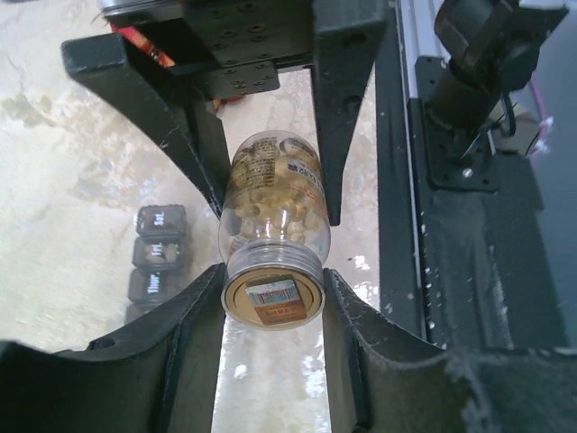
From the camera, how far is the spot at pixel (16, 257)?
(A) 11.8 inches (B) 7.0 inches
(A)
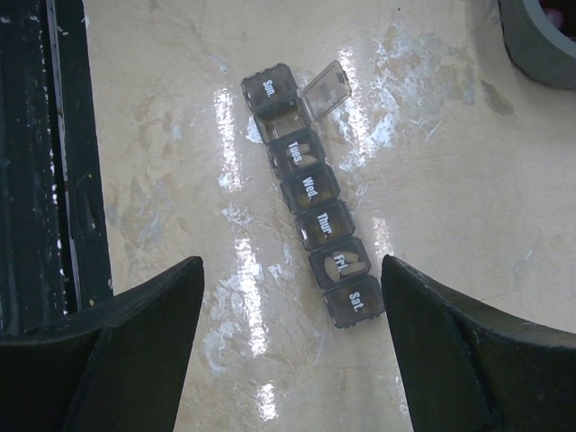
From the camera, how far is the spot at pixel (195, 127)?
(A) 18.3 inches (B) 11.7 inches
(B)
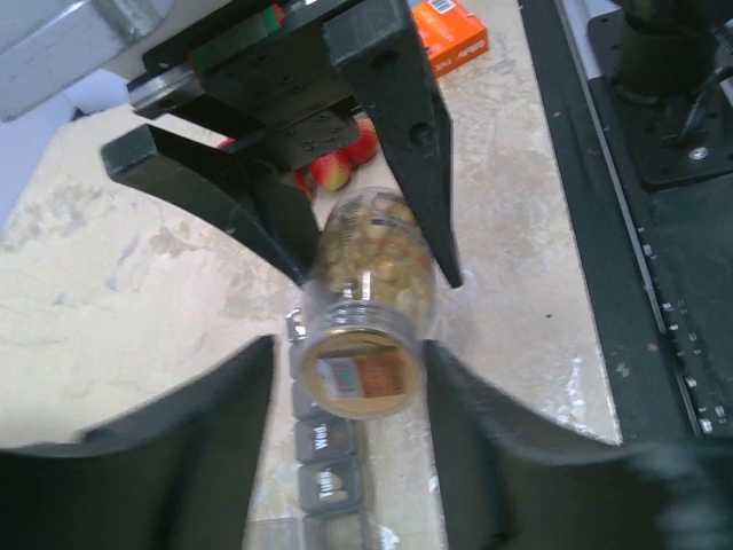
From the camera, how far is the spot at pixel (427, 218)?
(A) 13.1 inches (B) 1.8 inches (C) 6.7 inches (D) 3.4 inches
(C)
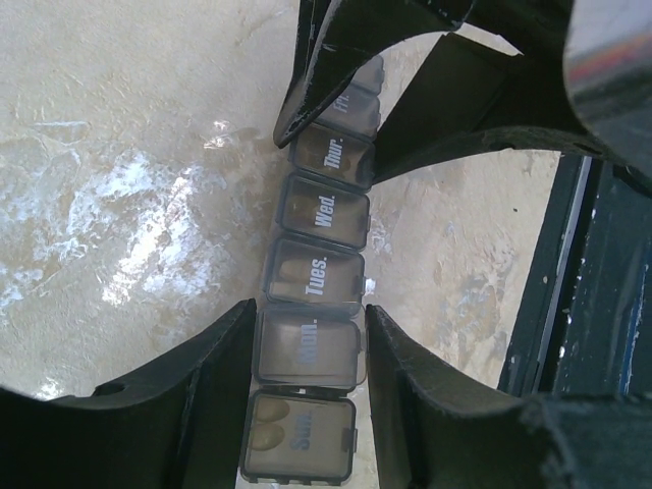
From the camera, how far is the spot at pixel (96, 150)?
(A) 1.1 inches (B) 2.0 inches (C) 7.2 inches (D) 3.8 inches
(C)
